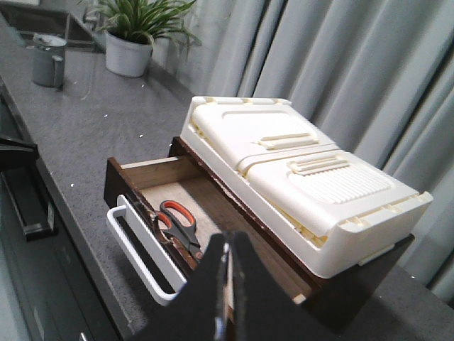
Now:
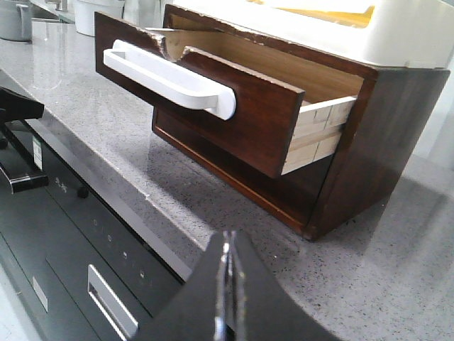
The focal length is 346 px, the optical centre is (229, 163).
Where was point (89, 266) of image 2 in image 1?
[81, 333]
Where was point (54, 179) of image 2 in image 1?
[61, 246]
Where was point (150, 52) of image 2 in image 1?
[144, 221]
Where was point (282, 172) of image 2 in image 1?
out of view
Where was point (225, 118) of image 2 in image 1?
hidden
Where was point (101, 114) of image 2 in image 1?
hidden
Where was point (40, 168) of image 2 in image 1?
[52, 228]
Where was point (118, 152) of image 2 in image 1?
[114, 259]
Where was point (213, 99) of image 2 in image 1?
hidden
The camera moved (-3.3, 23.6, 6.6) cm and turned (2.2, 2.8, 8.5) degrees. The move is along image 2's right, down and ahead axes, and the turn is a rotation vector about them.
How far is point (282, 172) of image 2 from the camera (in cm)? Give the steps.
Same point in image 1: out of view, so can't triangulate
Depth by eye ≈ 31.1 cm
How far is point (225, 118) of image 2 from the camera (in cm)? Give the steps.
Same point in image 1: hidden, so can't triangulate
Depth by eye ≈ 32.5 cm
